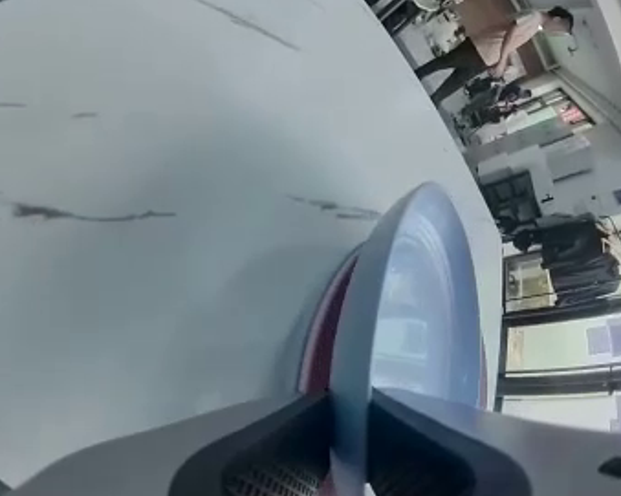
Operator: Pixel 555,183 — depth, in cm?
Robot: 306.6cm
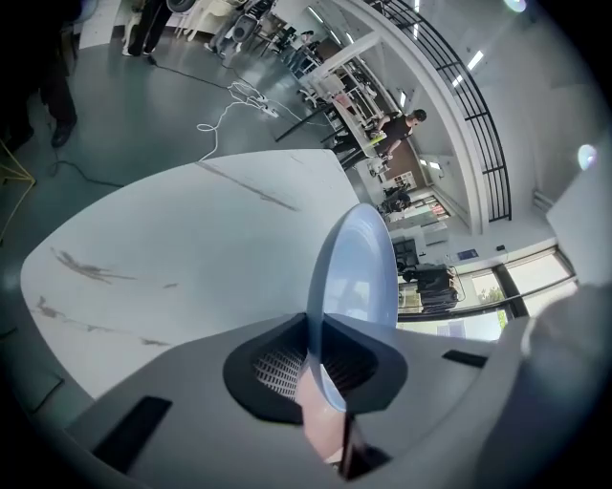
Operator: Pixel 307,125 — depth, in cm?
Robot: 208.3cm
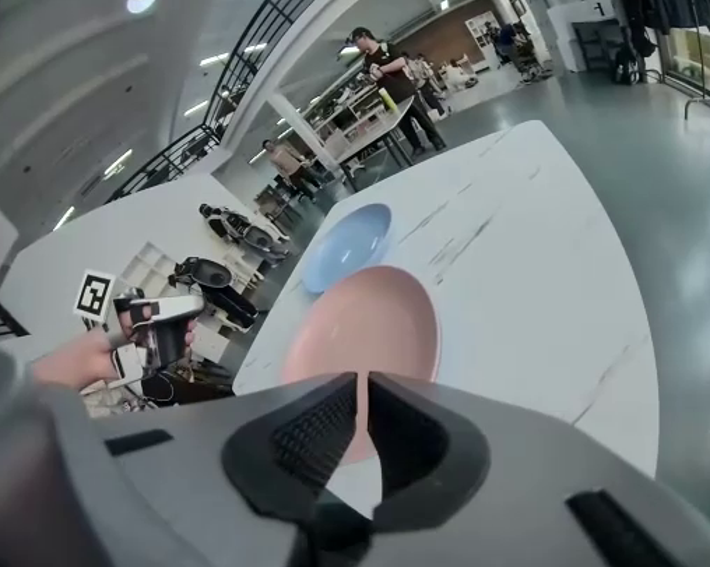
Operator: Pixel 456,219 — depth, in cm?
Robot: 31.7cm
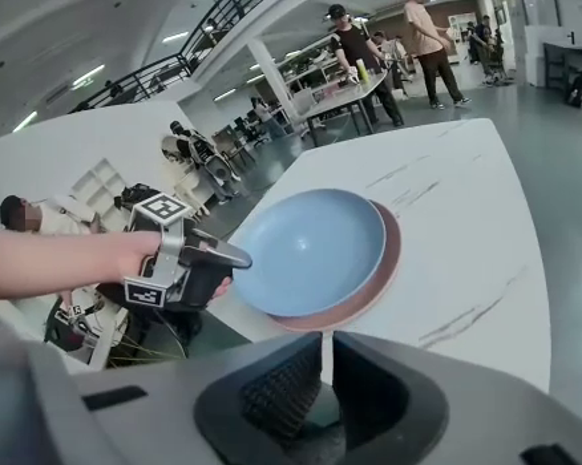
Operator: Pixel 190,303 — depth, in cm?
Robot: 28.3cm
